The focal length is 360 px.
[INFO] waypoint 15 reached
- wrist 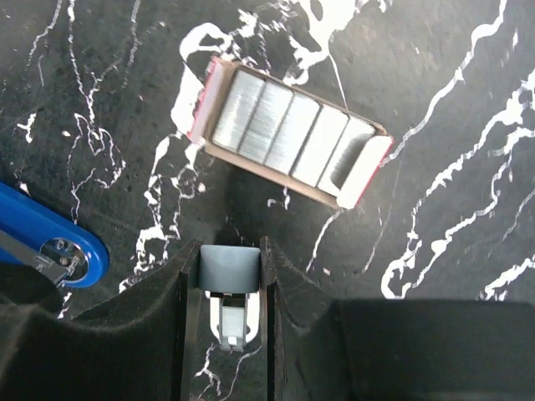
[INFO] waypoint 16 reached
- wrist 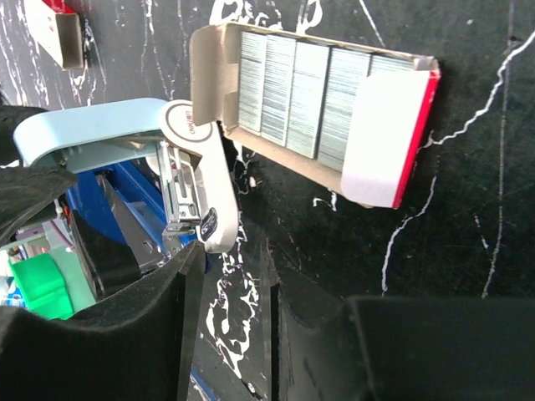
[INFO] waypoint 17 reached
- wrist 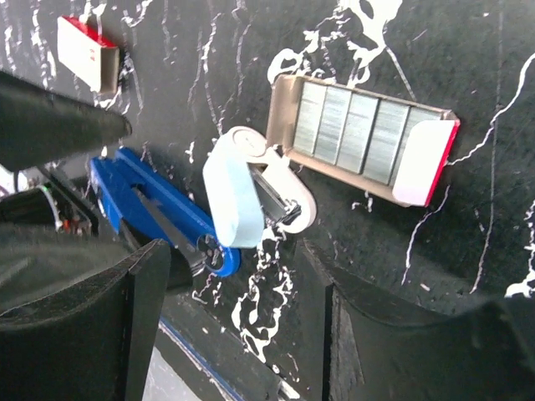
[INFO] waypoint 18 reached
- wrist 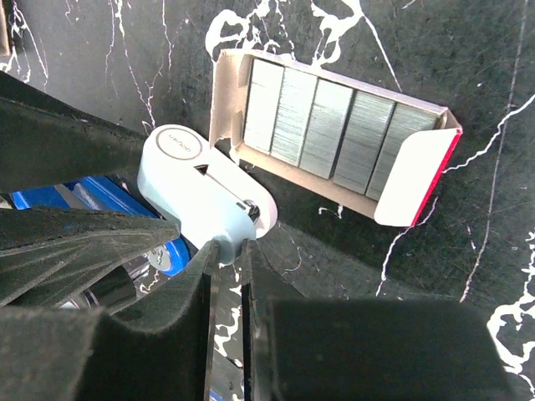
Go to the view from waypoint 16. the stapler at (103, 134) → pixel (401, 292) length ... 11.8 centimetres.
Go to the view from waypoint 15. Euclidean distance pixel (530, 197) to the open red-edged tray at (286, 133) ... 11.7 centimetres.
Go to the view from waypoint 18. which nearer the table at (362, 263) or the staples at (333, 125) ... The staples.
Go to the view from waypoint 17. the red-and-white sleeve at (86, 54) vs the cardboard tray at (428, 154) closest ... The cardboard tray.
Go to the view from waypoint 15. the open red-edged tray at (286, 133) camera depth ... 16.2 centimetres.
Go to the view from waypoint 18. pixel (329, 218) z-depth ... 15.2 centimetres.
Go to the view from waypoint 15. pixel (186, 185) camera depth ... 18.1 centimetres.
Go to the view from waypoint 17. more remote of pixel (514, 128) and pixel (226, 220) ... Pixel (226, 220).
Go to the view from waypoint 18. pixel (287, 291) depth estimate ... 8.9 centimetres.
